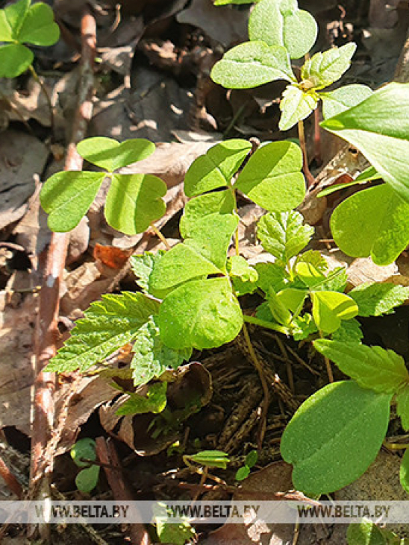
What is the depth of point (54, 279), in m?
0.363
